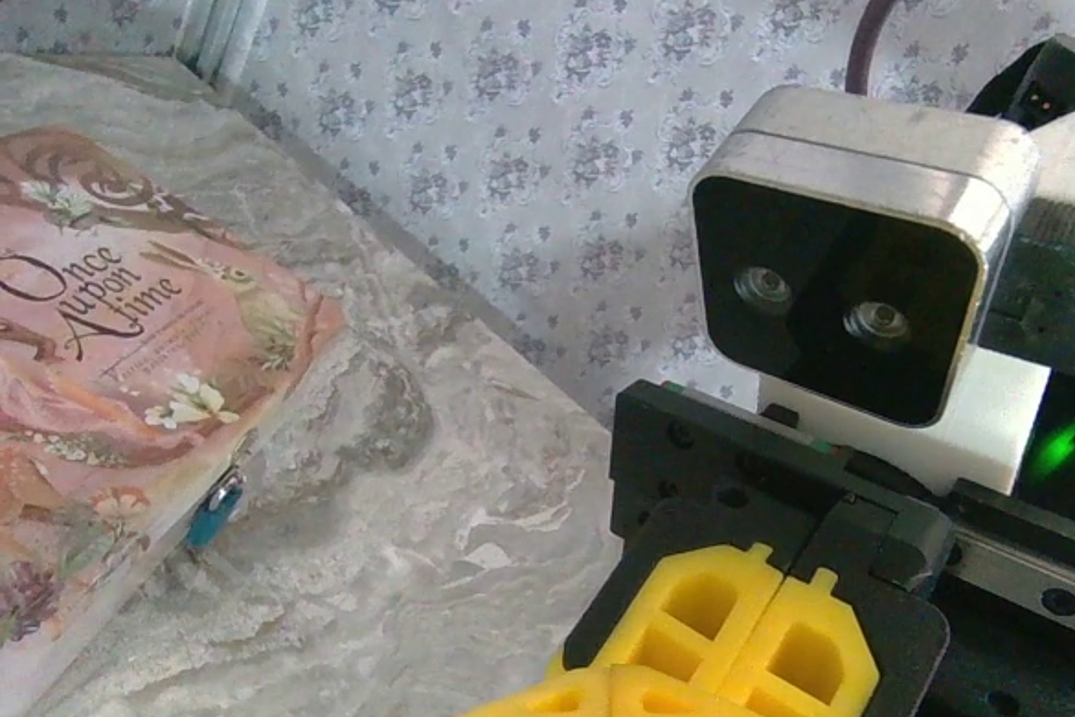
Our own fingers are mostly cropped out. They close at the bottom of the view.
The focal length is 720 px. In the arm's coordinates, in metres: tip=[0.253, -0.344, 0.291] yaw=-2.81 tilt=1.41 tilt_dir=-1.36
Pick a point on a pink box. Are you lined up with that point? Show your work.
Pink box: pixel (111, 346)
Spot straight below the gripper: below the image
Gap right in the image ≈ -0.137 m
Gap up in the image ≈ 0.216 m
Image right, in the arm's axes = (cos(yaw), sin(yaw)) = (cos(-2.81), sin(-2.81)) = (-0.946, -0.326)
Image up, in the arm's axes = (-sin(yaw), cos(yaw)) = (0.326, -0.946)
Move = gap right × image right + gap up × image up = -0.137 × (-0.946, -0.326) + 0.216 × (0.326, -0.946) = (0.200, -0.160) m
New position = tip + move = (0.253, -0.344) + (0.200, -0.160) = (0.453, -0.504) m
Length of the move = √(0.200² + (-0.160)²) = 0.256 m
Lined up (within 0.02 m)? 0.256 ≥ 0.02, so no
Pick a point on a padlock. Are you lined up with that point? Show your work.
Padlock: pixel (217, 508)
Spot straight below the gripper: below the image
Gap right in the image ≈ -0.069 m
Gap up in the image ≈ 0.196 m
Image right, in the arm's axes = (cos(yaw), sin(yaw)) = (cos(-2.81), sin(-2.81)) = (-0.946, -0.326)
Image up, in the arm's axes = (-sin(yaw), cos(yaw)) = (0.326, -0.946)
Move = gap right × image right + gap up × image up = -0.069 × (-0.946, -0.326) + 0.196 × (0.326, -0.946) = (0.129, -0.163) m
New position = tip + move = (0.253, -0.344) + (0.129, -0.163) = (0.382, -0.507) m
Length of the move = √(0.129² + (-0.163)²) = 0.208 m
Lined up (within 0.02 m)? 0.208 ≥ 0.02, so no
